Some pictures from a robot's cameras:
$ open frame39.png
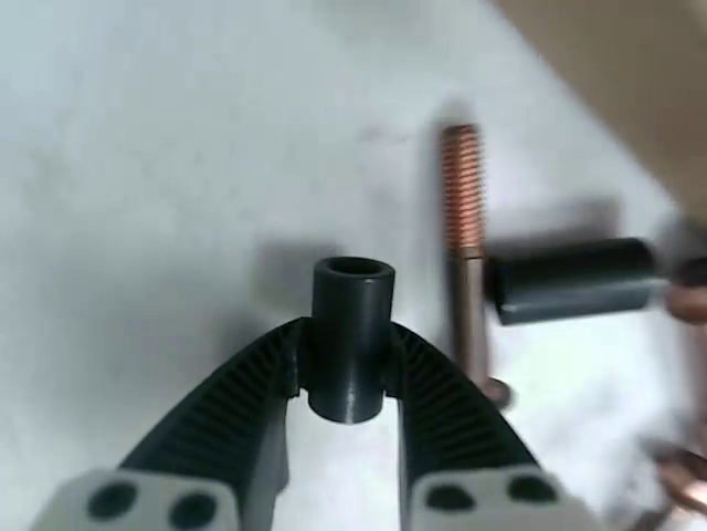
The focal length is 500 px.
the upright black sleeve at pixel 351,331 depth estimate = 11.3 cm
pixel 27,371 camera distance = 13.3 cm
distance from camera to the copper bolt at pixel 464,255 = 12.0 cm
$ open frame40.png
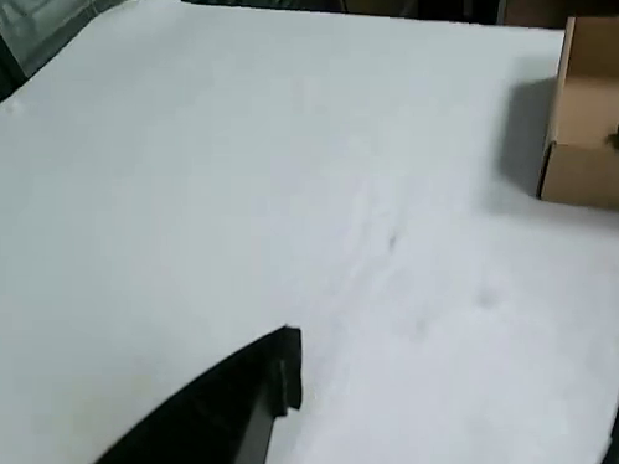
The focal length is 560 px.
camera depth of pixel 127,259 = 39.3 cm
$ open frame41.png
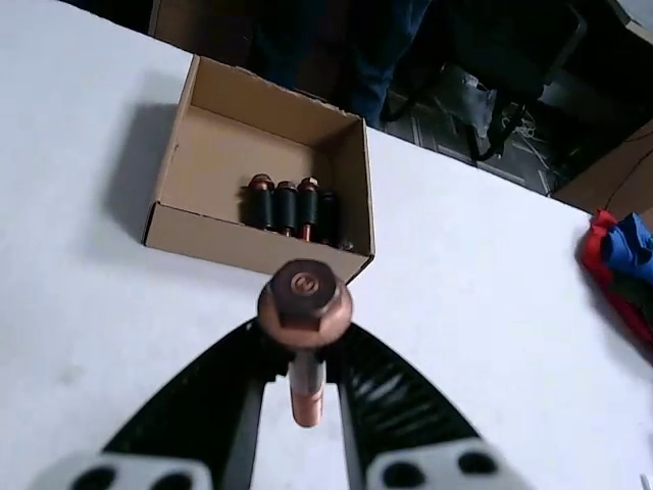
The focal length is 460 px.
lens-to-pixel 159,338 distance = 28.5 cm
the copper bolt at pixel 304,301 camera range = 11.0 cm
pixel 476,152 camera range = 231.1 cm
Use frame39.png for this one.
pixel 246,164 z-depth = 11.7 cm
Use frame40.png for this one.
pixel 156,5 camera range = 65.1 cm
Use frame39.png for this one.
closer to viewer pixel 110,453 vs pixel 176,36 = pixel 176,36
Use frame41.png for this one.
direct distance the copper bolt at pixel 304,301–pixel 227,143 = 31.8 cm
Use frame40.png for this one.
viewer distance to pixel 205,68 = 54.5 cm
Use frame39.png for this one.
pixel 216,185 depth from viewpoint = 11.9 cm
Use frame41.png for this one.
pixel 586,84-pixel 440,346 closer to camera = pixel 440,346
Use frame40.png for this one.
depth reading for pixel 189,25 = 60.8 cm
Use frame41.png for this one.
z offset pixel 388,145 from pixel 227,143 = 11.1 cm
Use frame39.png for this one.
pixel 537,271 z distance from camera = 11.2 cm
